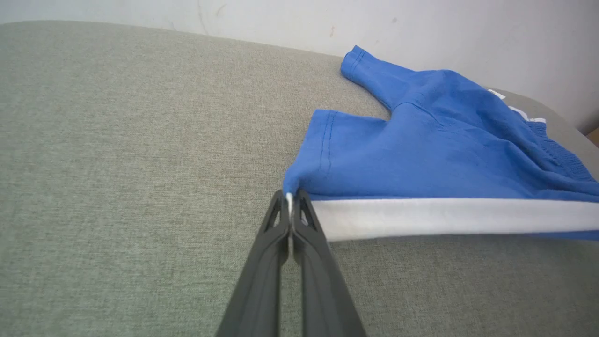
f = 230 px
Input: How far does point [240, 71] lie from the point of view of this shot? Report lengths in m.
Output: 0.258 m.
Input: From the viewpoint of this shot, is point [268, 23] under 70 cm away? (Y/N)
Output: Y.
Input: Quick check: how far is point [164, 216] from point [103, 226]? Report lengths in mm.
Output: 36 mm.
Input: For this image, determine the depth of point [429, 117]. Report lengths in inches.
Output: 9.8 in.
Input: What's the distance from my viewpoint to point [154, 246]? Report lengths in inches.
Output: 5.3 in.
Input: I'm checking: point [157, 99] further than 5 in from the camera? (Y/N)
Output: Y.
